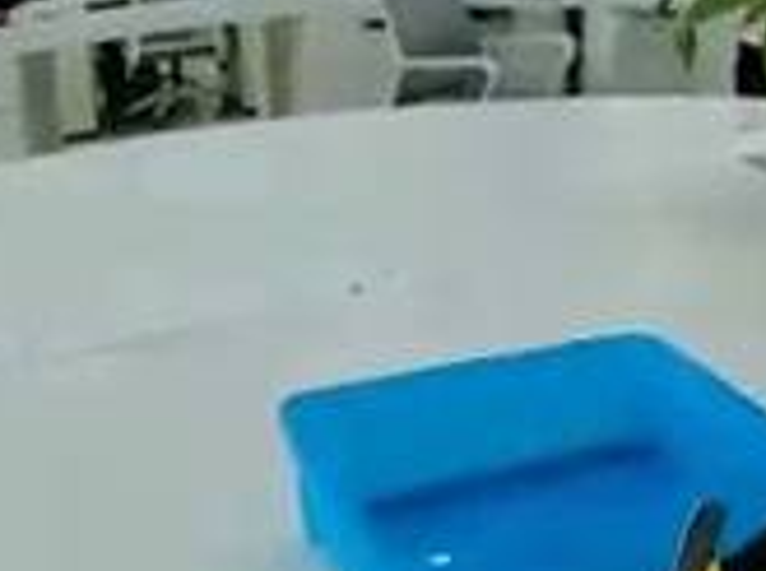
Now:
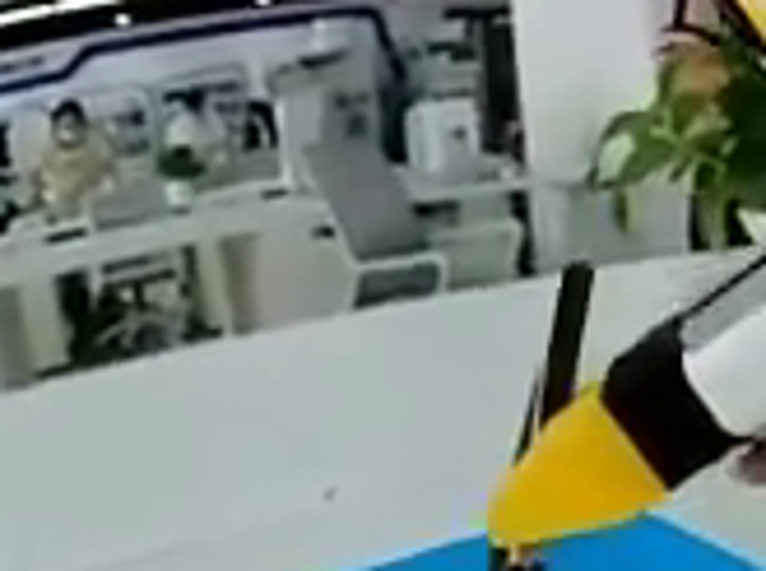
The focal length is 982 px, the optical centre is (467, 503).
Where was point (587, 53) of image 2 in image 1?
out of view
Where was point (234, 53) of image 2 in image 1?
out of view
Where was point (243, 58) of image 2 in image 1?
out of view
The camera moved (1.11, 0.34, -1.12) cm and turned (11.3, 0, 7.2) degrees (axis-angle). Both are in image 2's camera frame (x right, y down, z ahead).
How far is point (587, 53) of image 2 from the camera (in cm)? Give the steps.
Match in image 1: out of view, so can't triangulate
Estimated depth ~ 290.1 cm
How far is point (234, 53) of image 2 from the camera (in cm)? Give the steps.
Match in image 1: out of view, so can't triangulate
Estimated depth ~ 477.7 cm
